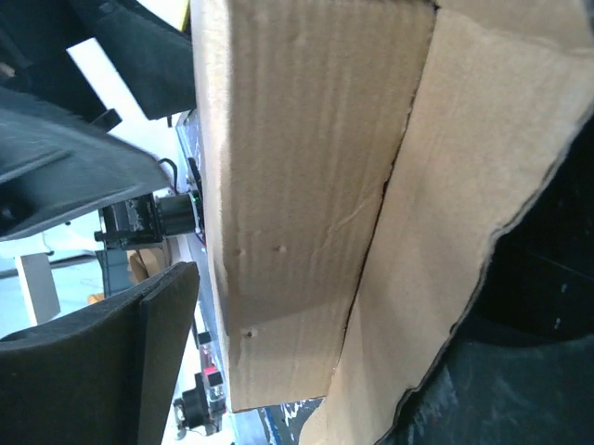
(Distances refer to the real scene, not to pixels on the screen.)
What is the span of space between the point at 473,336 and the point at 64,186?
14.7cm

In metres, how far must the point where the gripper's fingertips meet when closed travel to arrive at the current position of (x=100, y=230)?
0.409

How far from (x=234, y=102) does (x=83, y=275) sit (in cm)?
305.8

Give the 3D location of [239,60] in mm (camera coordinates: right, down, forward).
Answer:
(-10, -29, 65)

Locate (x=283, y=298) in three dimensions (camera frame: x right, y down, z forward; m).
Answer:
(-0.004, 0.020, 0.099)

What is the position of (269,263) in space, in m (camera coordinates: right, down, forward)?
(-0.007, 0.009, 0.090)

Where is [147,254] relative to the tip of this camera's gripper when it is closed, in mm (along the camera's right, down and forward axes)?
(-362, 53, 744)

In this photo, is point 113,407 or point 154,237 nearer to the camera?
point 113,407

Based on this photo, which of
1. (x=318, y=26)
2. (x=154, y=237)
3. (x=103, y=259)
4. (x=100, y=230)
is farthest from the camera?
(x=103, y=259)

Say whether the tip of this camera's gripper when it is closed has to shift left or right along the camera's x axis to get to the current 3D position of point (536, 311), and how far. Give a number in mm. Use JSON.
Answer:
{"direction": "right", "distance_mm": 67}

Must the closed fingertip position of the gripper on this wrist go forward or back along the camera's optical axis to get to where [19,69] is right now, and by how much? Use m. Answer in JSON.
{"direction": "forward", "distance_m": 0.024}

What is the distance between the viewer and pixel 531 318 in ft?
0.297

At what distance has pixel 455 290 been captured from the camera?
66 mm

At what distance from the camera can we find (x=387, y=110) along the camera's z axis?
2.76 inches

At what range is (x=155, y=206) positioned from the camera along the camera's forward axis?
52.8cm

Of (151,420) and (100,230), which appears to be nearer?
(151,420)

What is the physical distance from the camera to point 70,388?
0.069 meters

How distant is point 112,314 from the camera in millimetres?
88

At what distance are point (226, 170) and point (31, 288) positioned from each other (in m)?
1.217

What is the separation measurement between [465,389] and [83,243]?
509 mm

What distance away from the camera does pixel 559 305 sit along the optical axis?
0.083 m

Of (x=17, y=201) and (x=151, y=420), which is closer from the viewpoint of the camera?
(x=151, y=420)

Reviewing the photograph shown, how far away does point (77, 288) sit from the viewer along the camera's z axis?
2652 millimetres

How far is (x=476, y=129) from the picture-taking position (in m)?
0.057

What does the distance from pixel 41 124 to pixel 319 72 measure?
10.7 centimetres

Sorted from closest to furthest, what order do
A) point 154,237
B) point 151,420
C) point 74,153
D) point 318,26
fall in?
point 318,26 → point 151,420 → point 74,153 → point 154,237

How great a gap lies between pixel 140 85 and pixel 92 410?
0.183 meters
